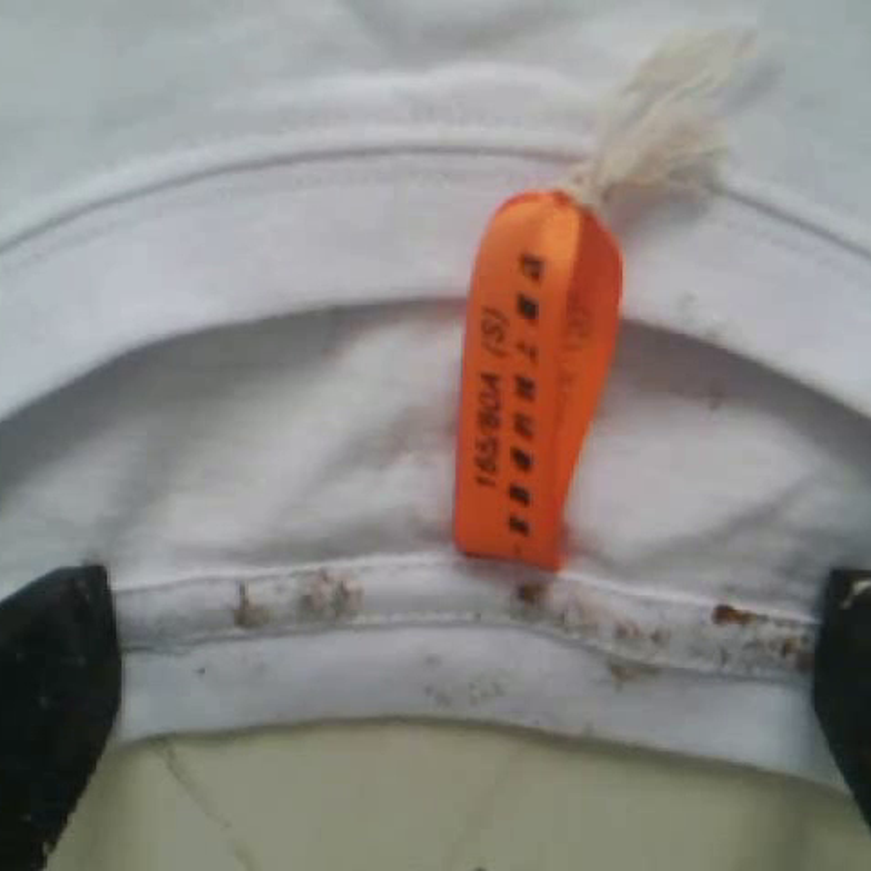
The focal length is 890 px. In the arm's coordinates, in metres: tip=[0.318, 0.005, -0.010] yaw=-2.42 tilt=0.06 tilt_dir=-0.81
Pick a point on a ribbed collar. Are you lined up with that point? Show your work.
Ribbed collar: pixel (429, 636)
Going straight down, the gripper lands at: (475, 613)
Gap right in the image ≈ -0.007 m
Gap up in the image ≈ -0.003 m
Image right, in the arm's axes = (cos(yaw), sin(yaw)) = (cos(-2.42), sin(-2.42)) = (-0.751, -0.661)
Image up, in the arm's axes = (-sin(yaw), cos(yaw)) = (0.661, -0.751)
Move = gap right × image right + gap up × image up = -0.007 × (-0.751, -0.661) + (-0.003) × (0.661, -0.751) = (0.003, 0.007) m
Goal = tip + move = (0.318, 0.005) + (0.003, 0.007) = (0.321, 0.012) m
Distance to move = √(0.003² + 0.007²) = 0.008 m
Lined up (within 0.02 m)? 0.008 < 0.02, so yes
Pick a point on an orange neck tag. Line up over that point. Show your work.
Orange neck tag: pixel (538, 383)
Going straight down, the gripper lands at: (475, 613)
Gap right in the image ≈ 0.007 m
Gap up in the image ≈ 0.037 m
Image right, in the arm's axes = (cos(yaw), sin(yaw)) = (cos(-2.42), sin(-2.42)) = (-0.751, -0.661)
Image up, in the arm's axes = (-sin(yaw), cos(yaw)) = (0.661, -0.751)
Move = gap right × image right + gap up × image up = 0.007 × (-0.751, -0.661) + 0.037 × (0.661, -0.751) = (0.019, -0.032) m
Goal = tip + move = (0.318, 0.005) + (0.019, -0.032) = (0.337, -0.027) m
Distance to move = √(0.019² + (-0.032)²) = 0.037 m
Lined up already (within 0.02 m)? 0.037 ≥ 0.02, so no
